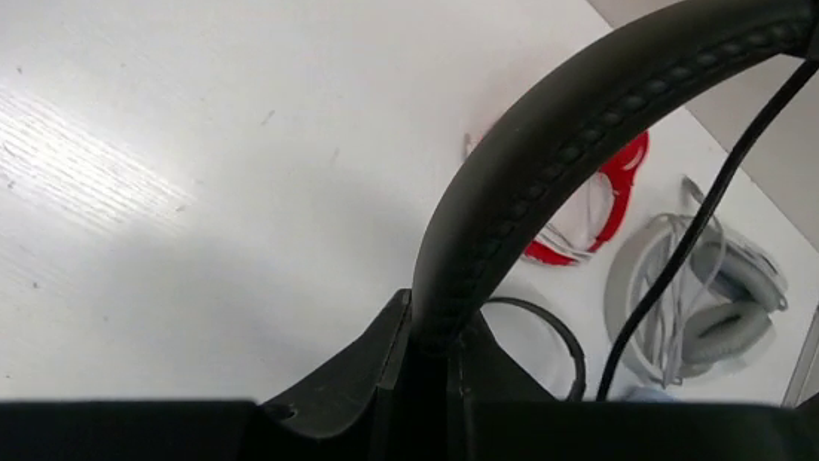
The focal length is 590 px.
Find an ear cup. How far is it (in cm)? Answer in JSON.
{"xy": [721, 332], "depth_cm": 67.2}
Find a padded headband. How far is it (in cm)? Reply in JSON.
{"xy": [662, 60], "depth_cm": 8.9}
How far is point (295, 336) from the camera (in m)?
0.502
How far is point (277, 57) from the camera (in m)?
0.489
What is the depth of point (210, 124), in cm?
46.5
